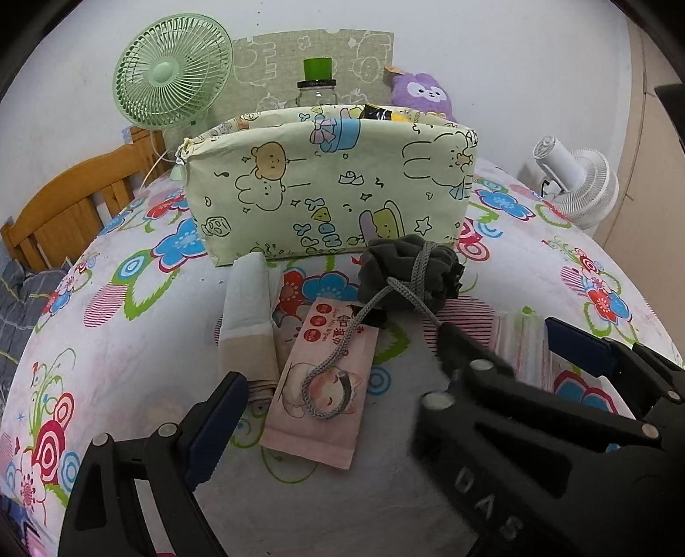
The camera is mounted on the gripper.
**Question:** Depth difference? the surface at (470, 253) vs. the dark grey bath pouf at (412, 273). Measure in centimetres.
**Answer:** 6.6 centimetres

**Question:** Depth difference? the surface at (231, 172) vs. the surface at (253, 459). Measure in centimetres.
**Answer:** 4.9 centimetres

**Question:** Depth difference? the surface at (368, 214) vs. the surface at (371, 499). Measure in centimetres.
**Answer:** 9.6 centimetres

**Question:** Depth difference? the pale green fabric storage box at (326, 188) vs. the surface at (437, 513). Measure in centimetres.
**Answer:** 8.9 centimetres

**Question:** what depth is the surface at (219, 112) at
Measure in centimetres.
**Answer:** 49.1 centimetres

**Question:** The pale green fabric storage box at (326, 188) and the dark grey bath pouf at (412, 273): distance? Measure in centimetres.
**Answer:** 7.5 centimetres

